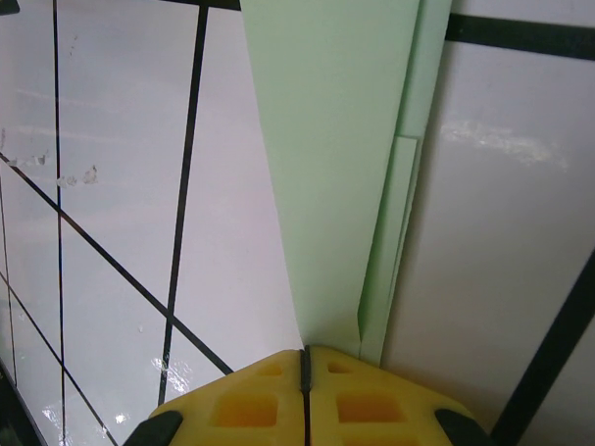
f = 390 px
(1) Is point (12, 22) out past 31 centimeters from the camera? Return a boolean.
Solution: false
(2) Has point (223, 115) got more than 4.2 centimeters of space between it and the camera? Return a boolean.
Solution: true
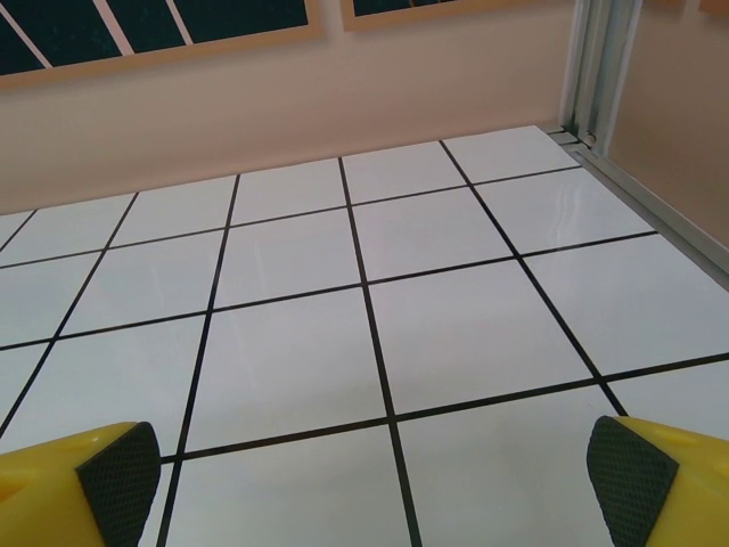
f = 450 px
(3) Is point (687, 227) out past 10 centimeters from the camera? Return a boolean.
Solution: true
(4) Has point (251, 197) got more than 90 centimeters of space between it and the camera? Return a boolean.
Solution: false
